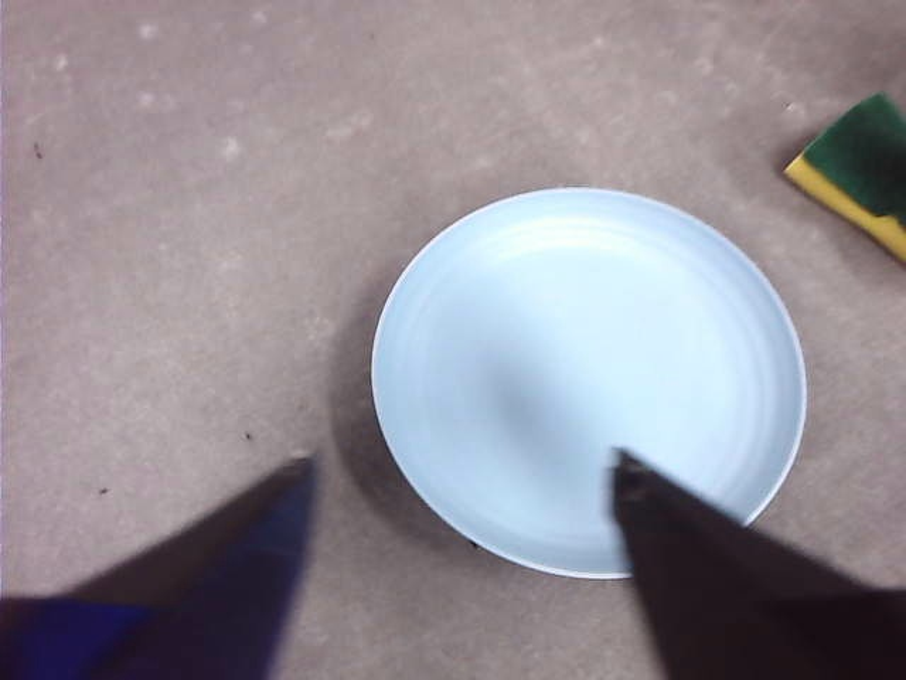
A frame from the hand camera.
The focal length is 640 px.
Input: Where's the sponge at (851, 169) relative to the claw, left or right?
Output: Right
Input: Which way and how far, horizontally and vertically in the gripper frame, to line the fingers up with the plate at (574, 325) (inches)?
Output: Right: 2.3 in, then down: 1.5 in
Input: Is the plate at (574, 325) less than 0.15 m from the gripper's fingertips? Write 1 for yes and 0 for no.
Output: 0
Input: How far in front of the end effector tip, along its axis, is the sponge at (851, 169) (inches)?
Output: Around 9.4 in
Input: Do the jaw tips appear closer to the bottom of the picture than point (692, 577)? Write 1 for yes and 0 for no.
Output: 0
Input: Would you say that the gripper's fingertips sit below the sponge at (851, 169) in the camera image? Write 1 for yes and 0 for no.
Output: 1
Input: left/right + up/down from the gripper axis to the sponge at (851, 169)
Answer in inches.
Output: Right: 8.1 in, then up: 1.5 in
